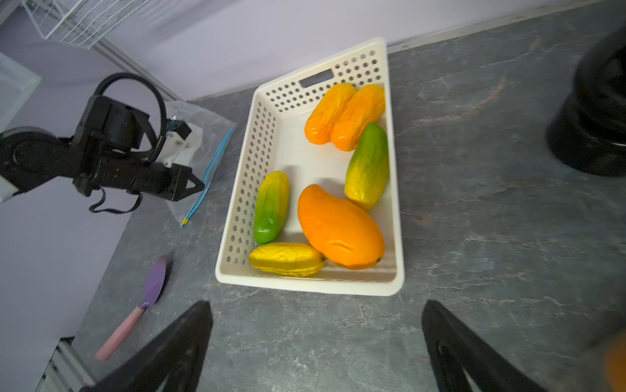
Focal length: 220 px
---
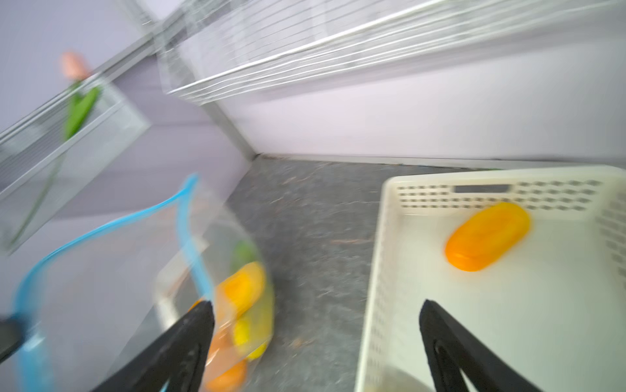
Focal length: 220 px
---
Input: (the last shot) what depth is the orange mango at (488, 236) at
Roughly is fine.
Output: The distance between the lens and the orange mango at (488, 236) is 277 mm.
